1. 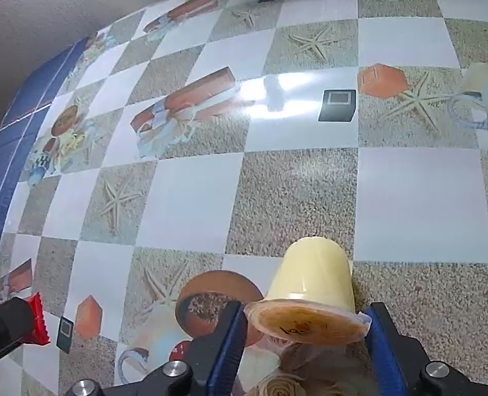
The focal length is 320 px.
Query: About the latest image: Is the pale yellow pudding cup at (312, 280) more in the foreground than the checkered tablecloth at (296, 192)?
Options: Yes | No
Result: Yes
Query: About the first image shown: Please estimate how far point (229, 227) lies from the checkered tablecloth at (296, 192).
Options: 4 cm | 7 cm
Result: 4 cm
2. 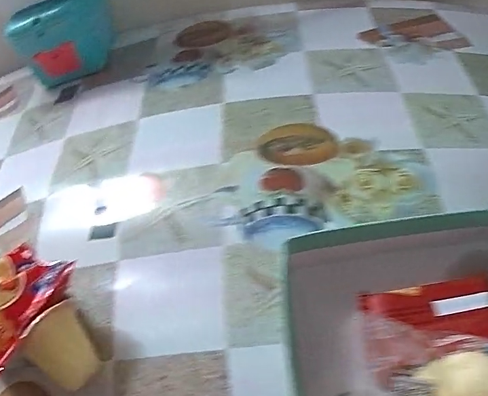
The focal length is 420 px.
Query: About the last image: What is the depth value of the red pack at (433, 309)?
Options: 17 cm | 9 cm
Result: 17 cm
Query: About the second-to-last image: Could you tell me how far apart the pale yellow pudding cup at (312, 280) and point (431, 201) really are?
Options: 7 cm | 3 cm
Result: 7 cm
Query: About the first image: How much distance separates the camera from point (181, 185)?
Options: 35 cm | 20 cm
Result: 20 cm
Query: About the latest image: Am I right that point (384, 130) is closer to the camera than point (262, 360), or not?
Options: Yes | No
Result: No
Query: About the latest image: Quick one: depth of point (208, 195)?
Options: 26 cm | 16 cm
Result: 26 cm
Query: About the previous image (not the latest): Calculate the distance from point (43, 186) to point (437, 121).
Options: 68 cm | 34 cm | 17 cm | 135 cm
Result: 34 cm
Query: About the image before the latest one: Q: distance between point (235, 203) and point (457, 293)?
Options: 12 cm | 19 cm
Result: 12 cm
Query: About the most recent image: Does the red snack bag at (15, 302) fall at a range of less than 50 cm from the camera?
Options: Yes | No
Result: Yes
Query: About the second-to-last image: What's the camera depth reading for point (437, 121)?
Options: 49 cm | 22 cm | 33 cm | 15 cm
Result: 15 cm
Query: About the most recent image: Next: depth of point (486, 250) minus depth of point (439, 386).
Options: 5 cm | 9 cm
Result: 9 cm
